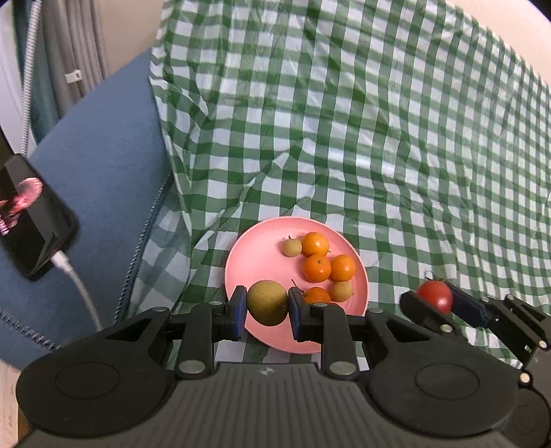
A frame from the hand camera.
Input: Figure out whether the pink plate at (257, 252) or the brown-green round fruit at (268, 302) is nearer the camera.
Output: brown-green round fruit
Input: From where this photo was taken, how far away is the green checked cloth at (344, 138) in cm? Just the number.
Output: 50.6
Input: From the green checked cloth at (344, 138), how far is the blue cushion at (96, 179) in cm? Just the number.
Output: 46.8
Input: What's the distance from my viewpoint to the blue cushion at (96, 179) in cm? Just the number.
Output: 22.6
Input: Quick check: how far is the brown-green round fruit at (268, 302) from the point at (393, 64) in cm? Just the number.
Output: 59.0
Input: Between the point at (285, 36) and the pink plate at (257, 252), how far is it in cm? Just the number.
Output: 44.2
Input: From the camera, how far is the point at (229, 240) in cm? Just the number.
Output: 37.0
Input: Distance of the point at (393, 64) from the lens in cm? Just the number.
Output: 44.0
